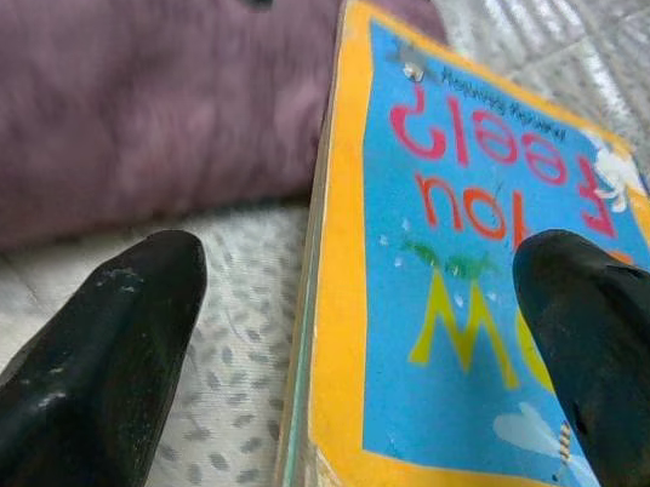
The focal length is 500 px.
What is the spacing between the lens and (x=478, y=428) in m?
0.114

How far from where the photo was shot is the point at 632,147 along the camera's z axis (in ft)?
0.928

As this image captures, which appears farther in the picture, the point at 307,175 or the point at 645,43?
the point at 645,43

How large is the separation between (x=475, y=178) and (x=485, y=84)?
0.065m

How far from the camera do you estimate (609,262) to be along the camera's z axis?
0.075m

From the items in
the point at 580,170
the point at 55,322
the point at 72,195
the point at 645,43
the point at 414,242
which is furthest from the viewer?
the point at 645,43

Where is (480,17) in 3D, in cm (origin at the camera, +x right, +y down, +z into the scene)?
(10.5, -15.3, 32.7)

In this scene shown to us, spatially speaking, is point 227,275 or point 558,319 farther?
point 227,275

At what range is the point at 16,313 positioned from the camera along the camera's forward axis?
0.380 feet

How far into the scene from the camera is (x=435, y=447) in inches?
4.20

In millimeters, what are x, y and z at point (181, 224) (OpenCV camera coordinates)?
(-42, -5, 143)

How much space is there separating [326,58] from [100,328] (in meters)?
0.128

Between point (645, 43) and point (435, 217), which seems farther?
point (645, 43)

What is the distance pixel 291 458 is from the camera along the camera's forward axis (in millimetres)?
95

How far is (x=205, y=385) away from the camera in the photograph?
12.0cm

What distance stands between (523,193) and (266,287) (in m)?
0.103

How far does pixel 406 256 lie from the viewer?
135 millimetres

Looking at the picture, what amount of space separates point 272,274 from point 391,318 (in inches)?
1.57

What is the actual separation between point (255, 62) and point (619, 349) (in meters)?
0.114

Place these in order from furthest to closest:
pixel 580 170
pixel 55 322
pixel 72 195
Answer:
pixel 580 170
pixel 72 195
pixel 55 322

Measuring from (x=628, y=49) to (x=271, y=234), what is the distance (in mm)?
376

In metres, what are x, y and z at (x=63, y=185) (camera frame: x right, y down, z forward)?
(-0.059, -0.013, 0.112)

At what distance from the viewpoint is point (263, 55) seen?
0.140m
